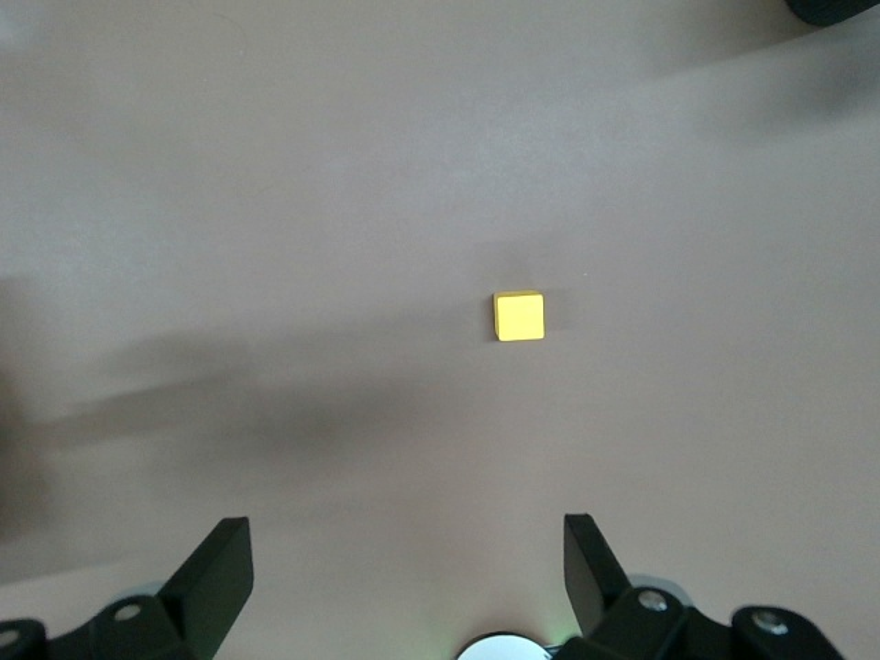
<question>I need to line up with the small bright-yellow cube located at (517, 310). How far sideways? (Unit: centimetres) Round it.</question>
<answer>right: 10 centimetres</answer>
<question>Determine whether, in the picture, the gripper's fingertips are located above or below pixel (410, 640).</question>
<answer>above</answer>
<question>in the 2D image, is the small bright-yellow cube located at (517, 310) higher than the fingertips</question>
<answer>yes</answer>
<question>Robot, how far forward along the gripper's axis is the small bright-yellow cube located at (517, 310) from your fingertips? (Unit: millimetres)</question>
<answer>approx. 427 millimetres</answer>
